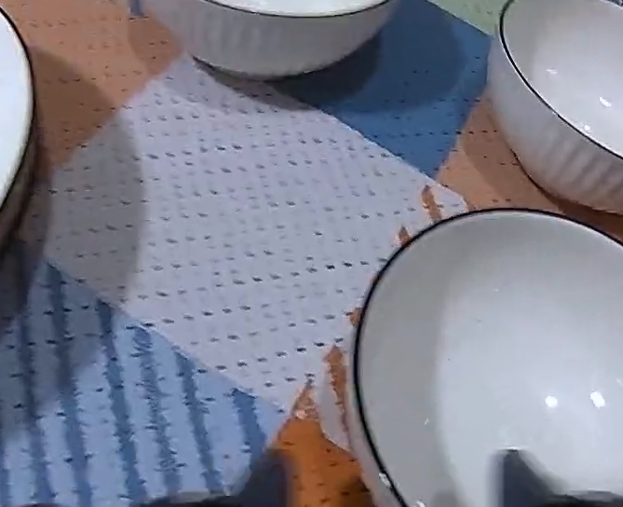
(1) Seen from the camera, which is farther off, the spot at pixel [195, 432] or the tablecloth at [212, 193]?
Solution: tablecloth at [212, 193]
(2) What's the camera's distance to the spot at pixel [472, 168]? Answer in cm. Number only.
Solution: 29.9
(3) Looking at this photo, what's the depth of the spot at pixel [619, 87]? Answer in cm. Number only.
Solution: 30.9
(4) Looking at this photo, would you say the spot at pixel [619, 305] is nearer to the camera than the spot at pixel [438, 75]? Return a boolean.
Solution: true
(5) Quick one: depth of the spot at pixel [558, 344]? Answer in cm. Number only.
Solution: 19.8
